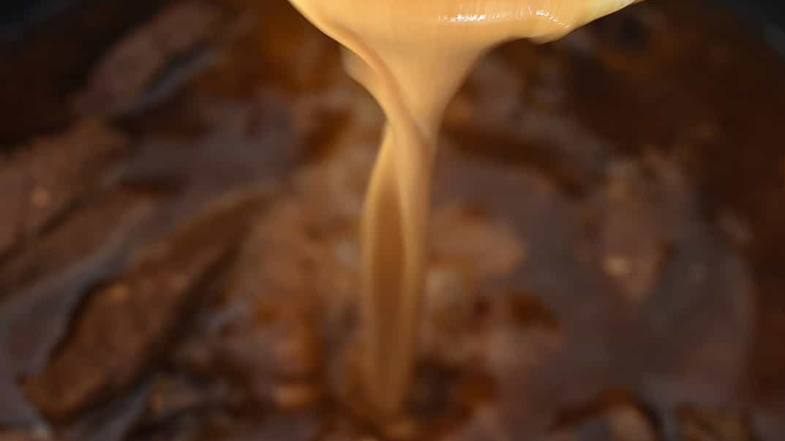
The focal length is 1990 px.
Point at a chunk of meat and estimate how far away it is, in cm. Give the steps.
Pixel: (137, 311)
Edge pixels: (42, 414), (253, 192)
Apparent span = √((253 − 42)² + (414 − 192)²) = 306 px
True span ≈ 7.2 cm
Distance from the camera = focal length × true span ÷ apparent span = 1990 × 7.2 ÷ 306 = 46.8 cm
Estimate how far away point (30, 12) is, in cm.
52.9
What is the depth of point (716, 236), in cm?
49.7
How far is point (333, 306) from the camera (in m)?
0.484
